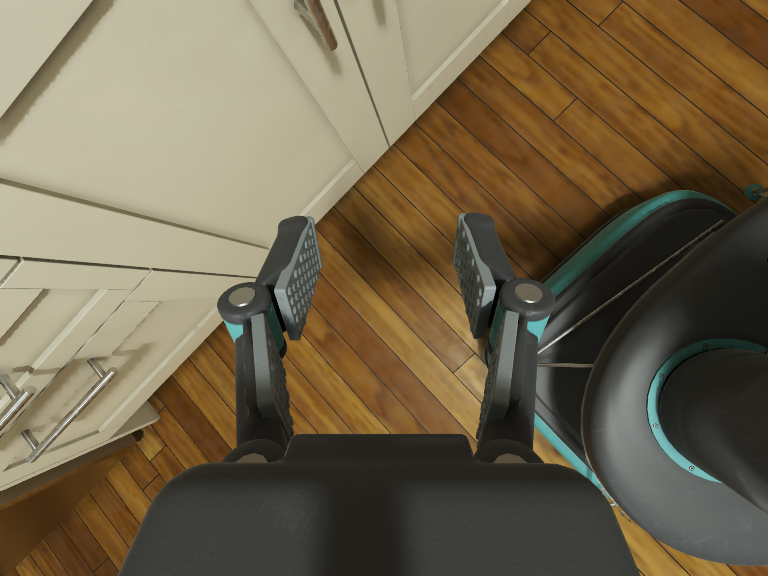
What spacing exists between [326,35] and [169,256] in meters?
0.330

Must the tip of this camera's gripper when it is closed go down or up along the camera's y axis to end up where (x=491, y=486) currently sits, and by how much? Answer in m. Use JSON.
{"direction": "down", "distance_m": 0.041}

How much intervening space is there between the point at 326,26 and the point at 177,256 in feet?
1.110

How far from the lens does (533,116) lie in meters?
0.795

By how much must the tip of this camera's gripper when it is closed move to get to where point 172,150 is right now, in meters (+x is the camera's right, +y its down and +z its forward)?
(-0.213, -0.126, 0.215)

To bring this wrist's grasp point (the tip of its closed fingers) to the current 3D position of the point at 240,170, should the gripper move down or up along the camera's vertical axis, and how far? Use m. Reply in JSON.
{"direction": "up", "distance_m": 0.138}

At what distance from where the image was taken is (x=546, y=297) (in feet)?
0.321

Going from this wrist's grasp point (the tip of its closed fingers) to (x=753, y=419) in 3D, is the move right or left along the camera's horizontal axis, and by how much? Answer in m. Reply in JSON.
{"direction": "right", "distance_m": 0.351}

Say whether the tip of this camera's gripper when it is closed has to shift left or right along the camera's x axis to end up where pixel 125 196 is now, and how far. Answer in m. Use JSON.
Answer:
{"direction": "left", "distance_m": 0.261}

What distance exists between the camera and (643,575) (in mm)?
745

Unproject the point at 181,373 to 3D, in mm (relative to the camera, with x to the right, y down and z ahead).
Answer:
(-543, 229, 936)

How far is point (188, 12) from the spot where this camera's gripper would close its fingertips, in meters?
0.284

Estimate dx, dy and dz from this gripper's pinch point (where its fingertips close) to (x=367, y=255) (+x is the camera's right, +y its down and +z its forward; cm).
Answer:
(-4.1, -6.8, 72.0)

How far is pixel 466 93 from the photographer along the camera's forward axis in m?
0.821

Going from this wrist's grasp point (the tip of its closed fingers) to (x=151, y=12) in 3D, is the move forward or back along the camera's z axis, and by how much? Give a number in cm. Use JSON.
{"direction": "forward", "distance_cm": 11.6}

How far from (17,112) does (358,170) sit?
48.9 cm

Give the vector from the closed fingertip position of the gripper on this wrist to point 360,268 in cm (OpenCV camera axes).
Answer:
(-5.9, -3.6, 72.2)

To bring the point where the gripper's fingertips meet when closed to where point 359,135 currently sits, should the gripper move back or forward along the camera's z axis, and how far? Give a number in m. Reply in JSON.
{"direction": "forward", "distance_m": 0.440}

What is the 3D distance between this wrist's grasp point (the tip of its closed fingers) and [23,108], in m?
0.292

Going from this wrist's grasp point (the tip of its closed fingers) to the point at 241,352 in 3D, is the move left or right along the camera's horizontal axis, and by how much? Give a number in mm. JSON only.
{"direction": "left", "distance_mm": 40}
